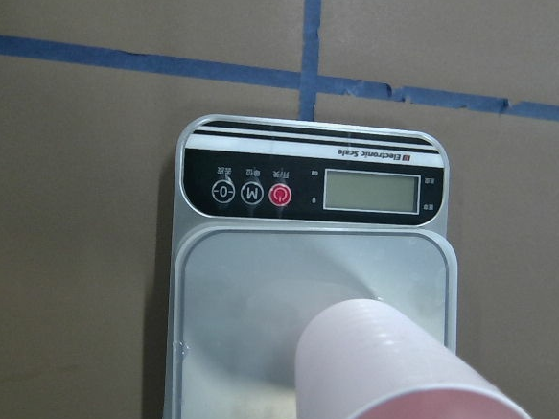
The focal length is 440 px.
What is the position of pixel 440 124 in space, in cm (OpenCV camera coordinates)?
(9.7, -5.1, 27.0)

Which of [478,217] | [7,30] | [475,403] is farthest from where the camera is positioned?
[478,217]

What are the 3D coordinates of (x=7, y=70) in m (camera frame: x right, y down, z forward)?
(-0.137, -0.070, 0.221)

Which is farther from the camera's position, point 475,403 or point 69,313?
point 69,313

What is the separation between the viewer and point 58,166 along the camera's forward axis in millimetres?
226

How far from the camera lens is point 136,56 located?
9.21 inches

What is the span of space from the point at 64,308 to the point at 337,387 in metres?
0.151

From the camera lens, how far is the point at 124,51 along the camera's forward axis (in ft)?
0.763

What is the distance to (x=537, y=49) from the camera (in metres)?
0.283

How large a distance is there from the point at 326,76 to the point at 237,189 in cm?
8.7

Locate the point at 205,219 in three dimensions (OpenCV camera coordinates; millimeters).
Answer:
(-37, 5, 221)

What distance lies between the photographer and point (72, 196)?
8.96 inches

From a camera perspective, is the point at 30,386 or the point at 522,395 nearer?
the point at 30,386

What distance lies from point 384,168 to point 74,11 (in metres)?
0.181

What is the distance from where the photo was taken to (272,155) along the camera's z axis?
0.749 ft

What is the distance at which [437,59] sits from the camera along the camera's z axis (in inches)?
10.60

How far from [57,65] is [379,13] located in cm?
18.0

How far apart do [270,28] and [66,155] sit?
13.0 cm

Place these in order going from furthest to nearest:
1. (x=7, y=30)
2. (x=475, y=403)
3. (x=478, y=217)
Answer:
1. (x=478, y=217)
2. (x=7, y=30)
3. (x=475, y=403)

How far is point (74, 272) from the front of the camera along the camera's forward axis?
22.8 cm

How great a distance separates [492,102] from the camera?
0.277 metres

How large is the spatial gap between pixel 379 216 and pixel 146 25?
6.31 inches
